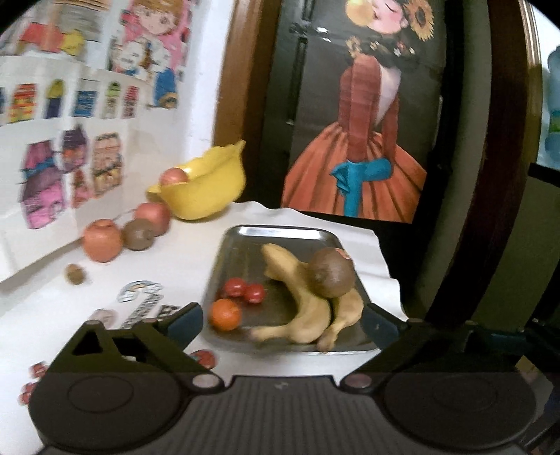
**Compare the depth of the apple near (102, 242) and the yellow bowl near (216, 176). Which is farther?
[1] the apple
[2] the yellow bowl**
[2]

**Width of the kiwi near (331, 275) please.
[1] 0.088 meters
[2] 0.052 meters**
[2]

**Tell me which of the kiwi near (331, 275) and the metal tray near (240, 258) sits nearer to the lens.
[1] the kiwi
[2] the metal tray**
[1]

